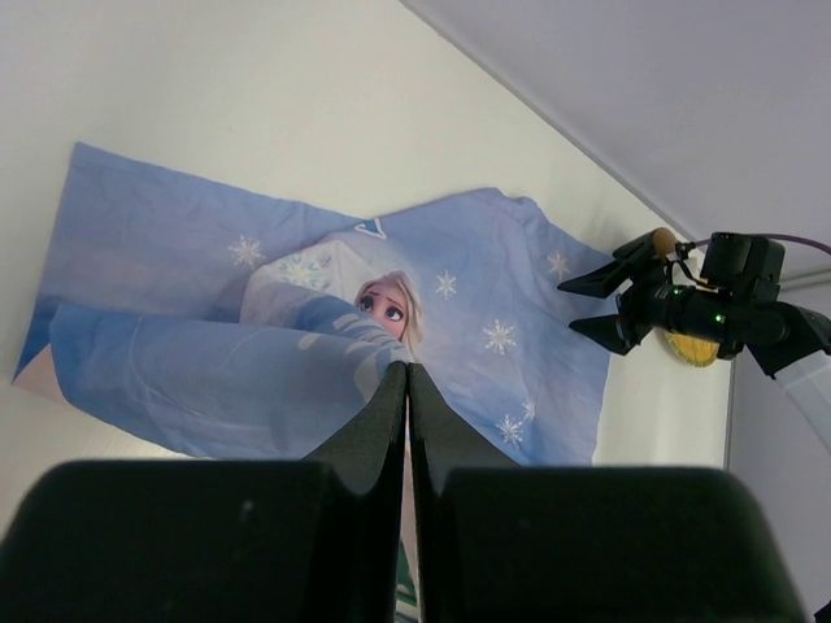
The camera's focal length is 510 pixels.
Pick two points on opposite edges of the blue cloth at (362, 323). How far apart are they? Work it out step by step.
Actual size ≈ 65.5 cm
Opposite edges: (40, 289), (601, 349)
Size in pixels = √((601 - 40)² + (349 - 289)²) = 564 px
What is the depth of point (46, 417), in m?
0.393
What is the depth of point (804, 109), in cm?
65.6
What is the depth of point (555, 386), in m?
0.669
